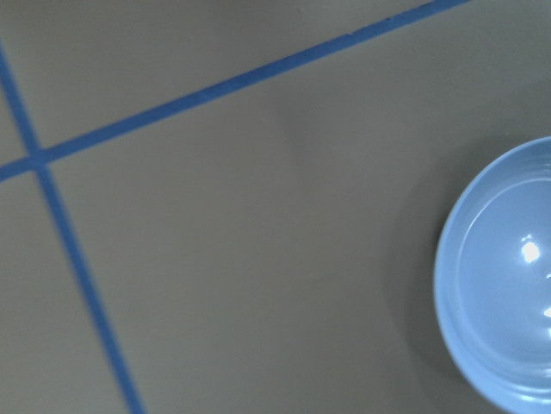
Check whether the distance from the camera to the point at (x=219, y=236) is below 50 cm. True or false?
True.
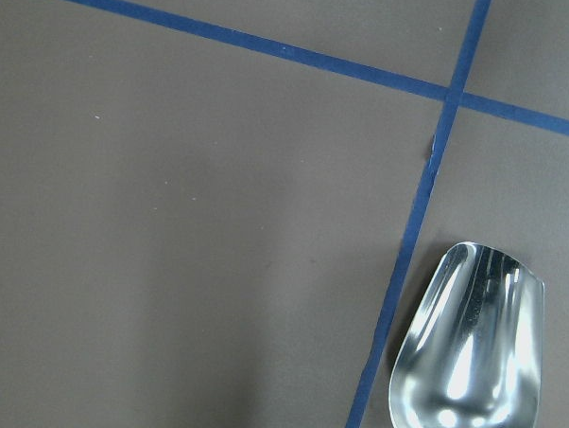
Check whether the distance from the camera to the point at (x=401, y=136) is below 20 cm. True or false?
False.
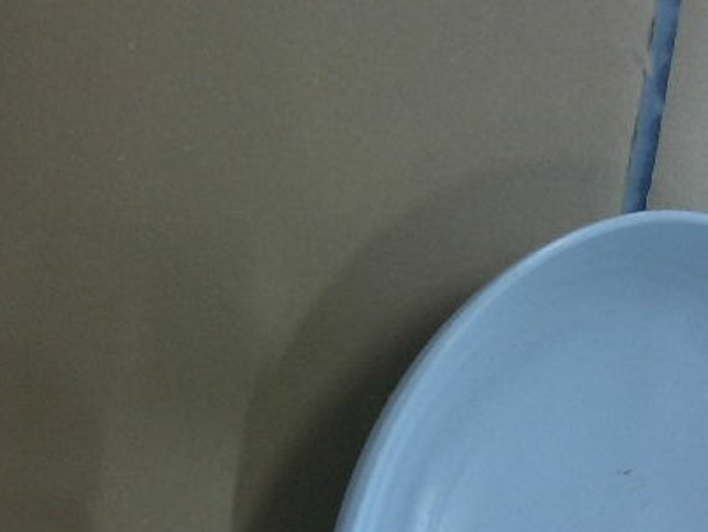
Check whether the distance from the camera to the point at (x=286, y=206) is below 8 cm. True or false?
False.
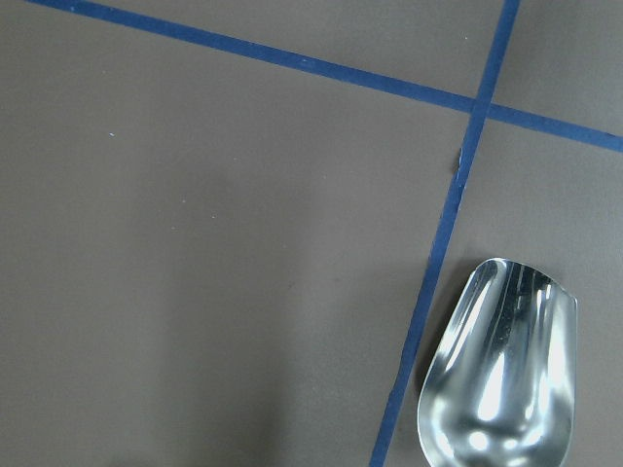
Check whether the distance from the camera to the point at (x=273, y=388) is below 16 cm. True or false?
False.
